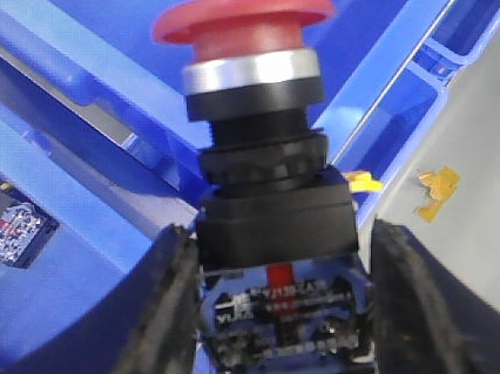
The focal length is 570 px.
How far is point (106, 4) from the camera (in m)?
0.42
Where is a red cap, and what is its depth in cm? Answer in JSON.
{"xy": [251, 20], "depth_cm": 10.5}
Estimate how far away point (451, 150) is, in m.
1.26
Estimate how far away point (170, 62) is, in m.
0.42
